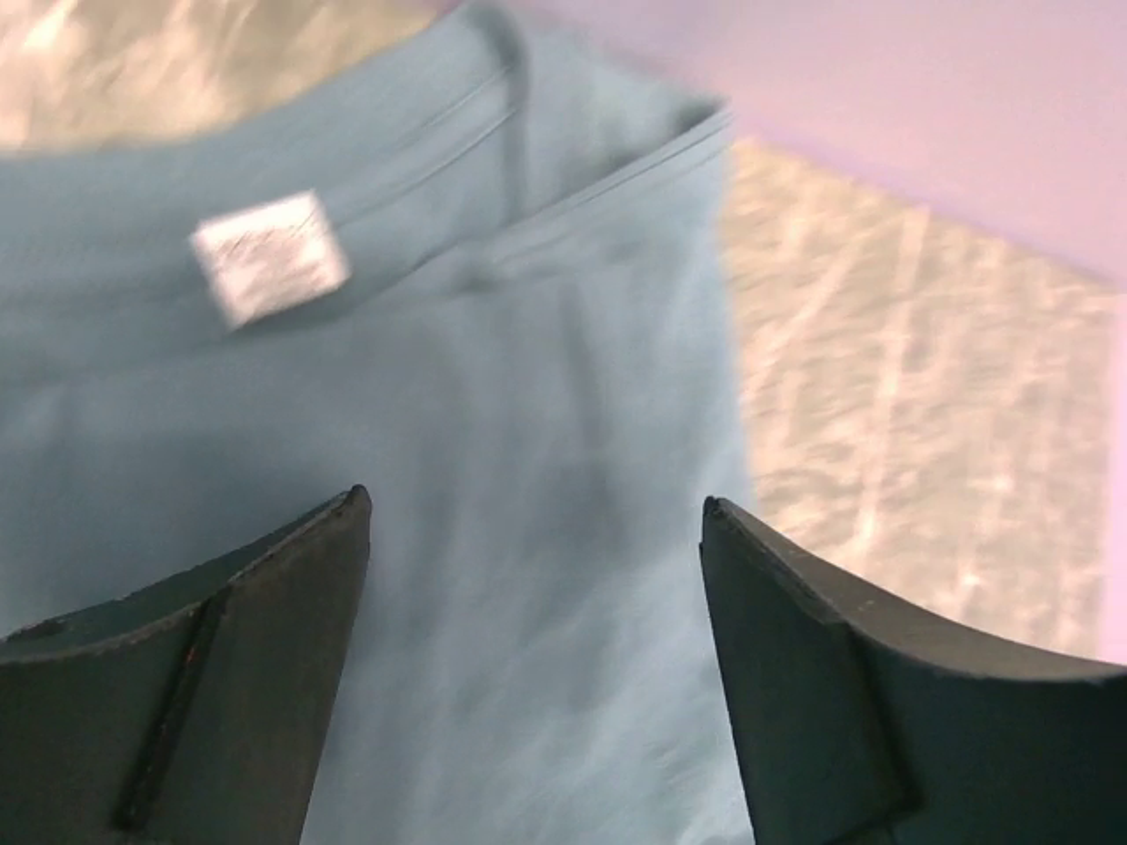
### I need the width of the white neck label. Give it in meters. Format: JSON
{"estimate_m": 0.030}

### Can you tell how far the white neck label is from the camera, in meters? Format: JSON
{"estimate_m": 0.153}

